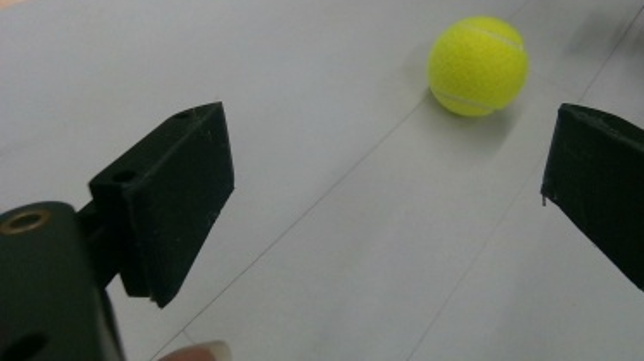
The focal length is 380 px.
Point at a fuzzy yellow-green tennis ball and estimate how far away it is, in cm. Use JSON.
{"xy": [477, 61], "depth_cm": 22.8}
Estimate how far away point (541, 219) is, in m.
0.234
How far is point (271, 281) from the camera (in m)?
0.193
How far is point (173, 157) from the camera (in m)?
0.073
